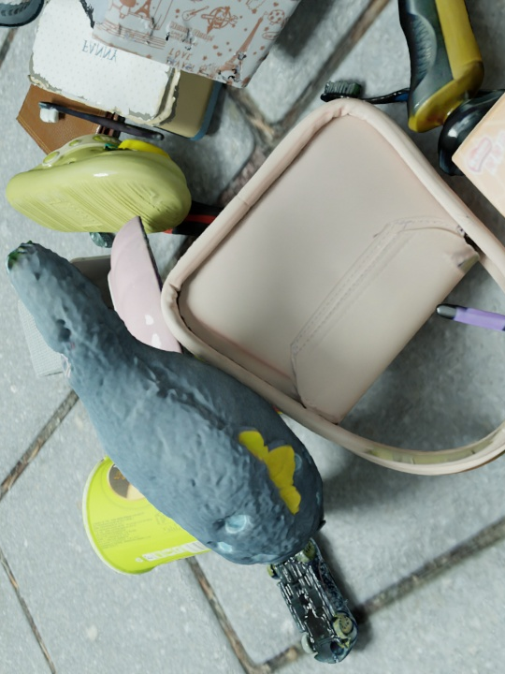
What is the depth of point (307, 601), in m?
0.666
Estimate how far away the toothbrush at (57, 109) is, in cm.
74.6
